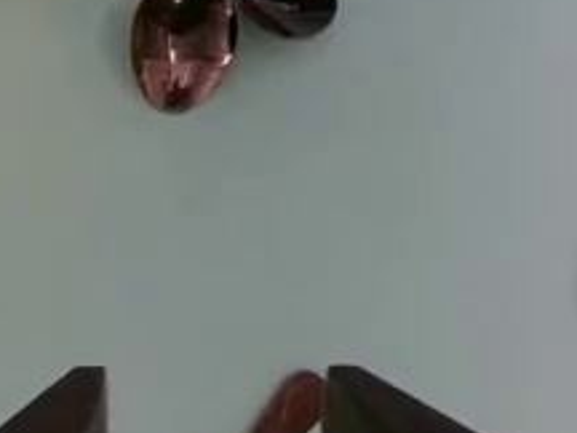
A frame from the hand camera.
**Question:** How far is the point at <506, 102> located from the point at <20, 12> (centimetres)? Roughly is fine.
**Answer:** 19 centimeters or so.

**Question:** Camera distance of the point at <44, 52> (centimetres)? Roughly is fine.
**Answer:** Somewhere near 32 centimeters.

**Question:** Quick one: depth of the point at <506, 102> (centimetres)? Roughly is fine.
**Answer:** About 35 centimeters.

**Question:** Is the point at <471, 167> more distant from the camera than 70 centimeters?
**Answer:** No.

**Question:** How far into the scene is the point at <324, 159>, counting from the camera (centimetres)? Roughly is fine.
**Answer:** About 33 centimeters.

